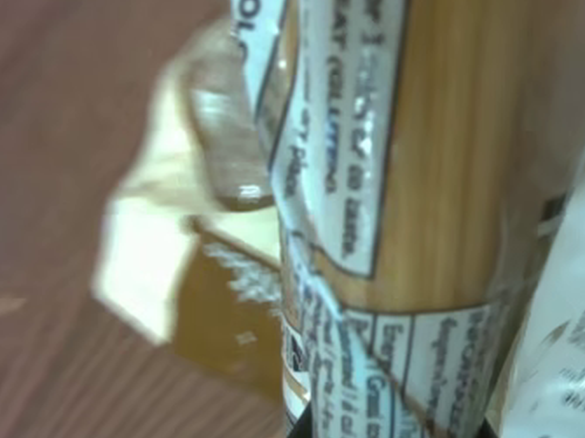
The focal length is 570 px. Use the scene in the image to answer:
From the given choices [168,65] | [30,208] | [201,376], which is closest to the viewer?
[168,65]

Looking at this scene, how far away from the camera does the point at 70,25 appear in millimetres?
268

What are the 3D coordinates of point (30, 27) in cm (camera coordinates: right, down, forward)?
(-11.7, -8.7, 28.1)

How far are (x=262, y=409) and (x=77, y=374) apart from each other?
0.12 metres

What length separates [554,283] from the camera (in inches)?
6.09

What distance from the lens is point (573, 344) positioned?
0.510 ft

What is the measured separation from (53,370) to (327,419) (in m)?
0.31

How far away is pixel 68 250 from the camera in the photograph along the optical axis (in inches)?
12.04

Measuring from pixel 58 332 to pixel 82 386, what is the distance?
0.03m

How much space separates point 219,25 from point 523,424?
185 millimetres

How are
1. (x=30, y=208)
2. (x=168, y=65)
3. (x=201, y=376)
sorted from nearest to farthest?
(x=168, y=65)
(x=201, y=376)
(x=30, y=208)

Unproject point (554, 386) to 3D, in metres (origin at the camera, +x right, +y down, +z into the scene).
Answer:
(0.081, 0.052, 0.165)

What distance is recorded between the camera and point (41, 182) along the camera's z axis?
0.995 feet

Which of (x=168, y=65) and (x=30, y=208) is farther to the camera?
(x=30, y=208)

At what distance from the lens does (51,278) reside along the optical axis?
1.043 ft

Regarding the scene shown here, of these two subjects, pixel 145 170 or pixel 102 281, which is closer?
pixel 145 170

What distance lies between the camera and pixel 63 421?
0.34 meters

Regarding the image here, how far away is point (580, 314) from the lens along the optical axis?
152 millimetres

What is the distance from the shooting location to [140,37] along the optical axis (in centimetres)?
25.1

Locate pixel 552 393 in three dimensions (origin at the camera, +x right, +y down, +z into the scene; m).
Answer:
(0.081, 0.055, 0.166)

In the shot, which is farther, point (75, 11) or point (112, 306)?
point (112, 306)

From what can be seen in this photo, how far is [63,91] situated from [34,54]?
2.3 cm

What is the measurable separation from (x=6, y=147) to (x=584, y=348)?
283mm
